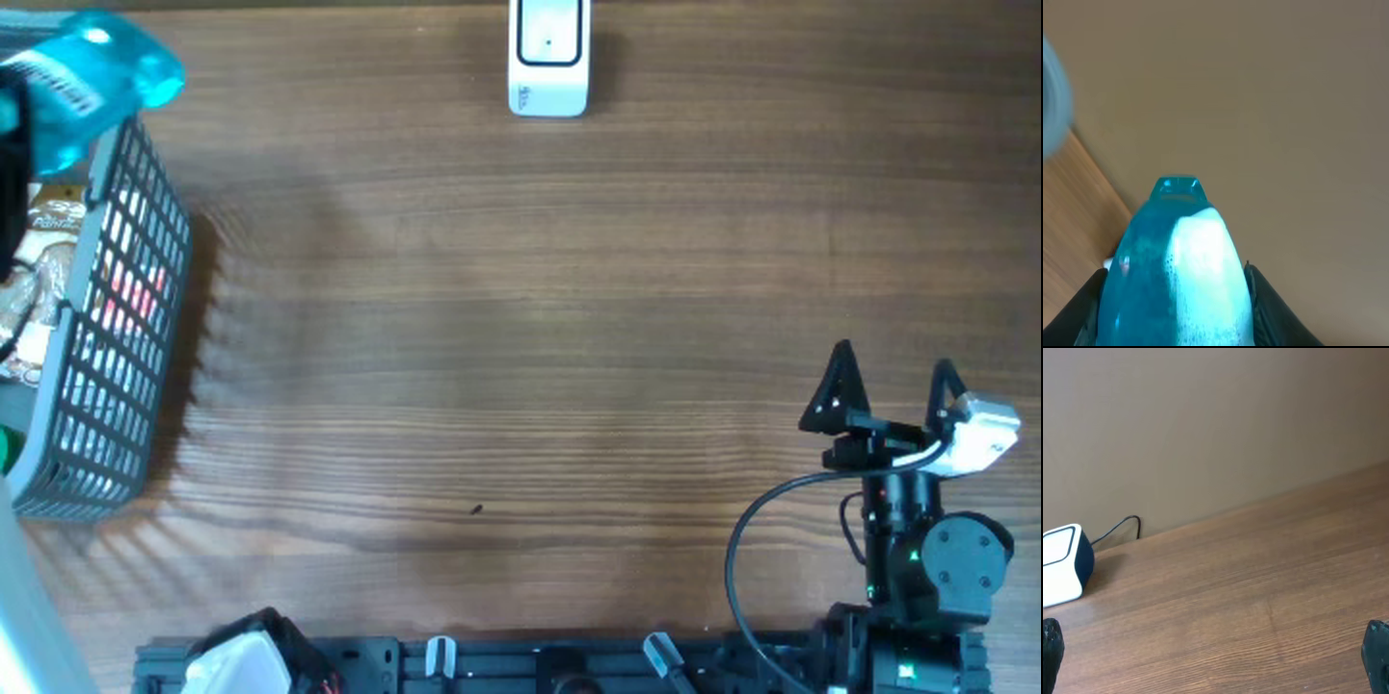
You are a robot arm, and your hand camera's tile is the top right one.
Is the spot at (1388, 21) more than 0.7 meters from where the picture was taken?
No

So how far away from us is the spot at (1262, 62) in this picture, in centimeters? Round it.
47 centimeters

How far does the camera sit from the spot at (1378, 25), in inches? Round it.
16 inches

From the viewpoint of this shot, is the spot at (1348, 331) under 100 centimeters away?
Yes

